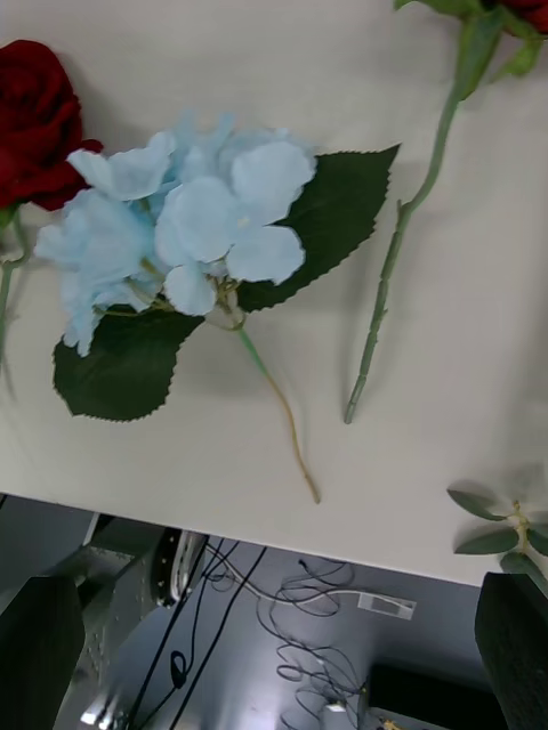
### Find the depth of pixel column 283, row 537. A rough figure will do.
45 centimetres or so.

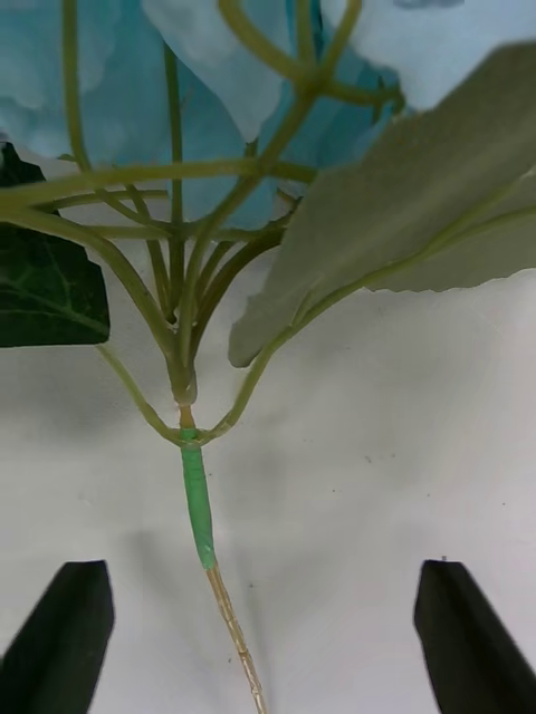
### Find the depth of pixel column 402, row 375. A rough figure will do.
12 centimetres or so.

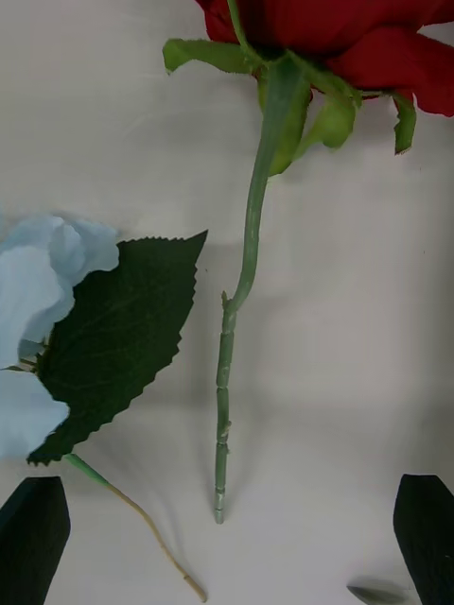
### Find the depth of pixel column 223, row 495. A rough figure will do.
23 centimetres or so.

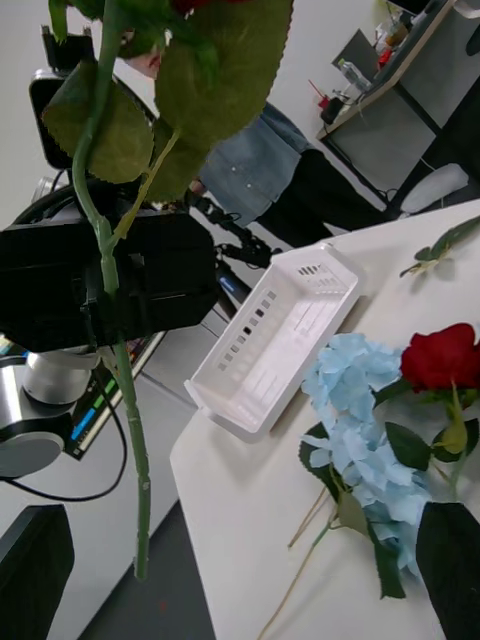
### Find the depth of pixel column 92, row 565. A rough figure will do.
255 centimetres or so.

